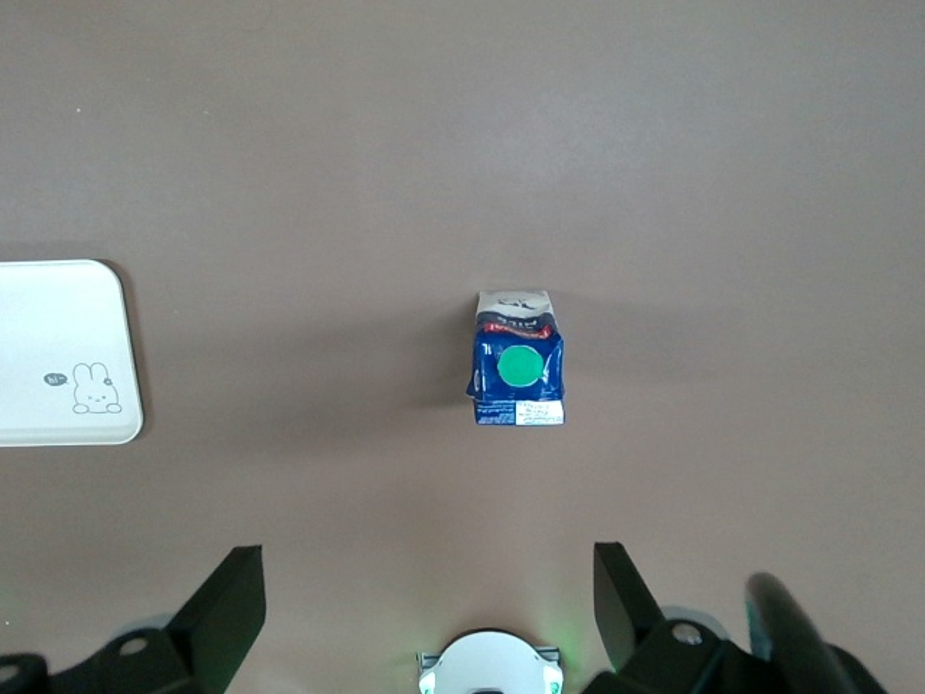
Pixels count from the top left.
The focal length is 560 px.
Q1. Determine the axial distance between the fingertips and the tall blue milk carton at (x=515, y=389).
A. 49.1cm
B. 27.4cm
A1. B

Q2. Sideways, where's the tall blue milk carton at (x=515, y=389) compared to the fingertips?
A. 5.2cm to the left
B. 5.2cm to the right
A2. B

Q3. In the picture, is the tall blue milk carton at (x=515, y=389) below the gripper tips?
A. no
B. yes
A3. A

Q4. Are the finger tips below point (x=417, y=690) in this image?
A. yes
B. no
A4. B

